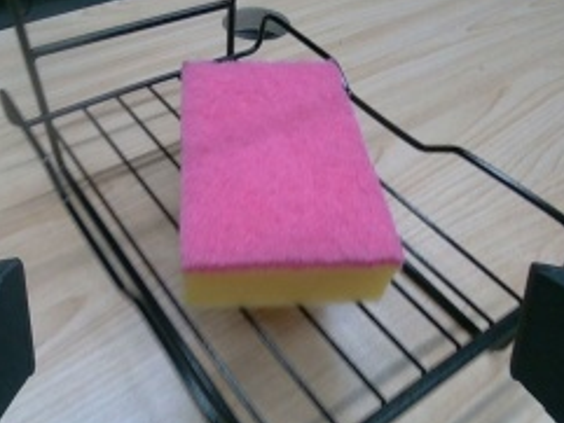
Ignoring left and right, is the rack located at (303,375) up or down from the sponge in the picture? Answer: down
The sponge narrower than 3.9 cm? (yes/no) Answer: No
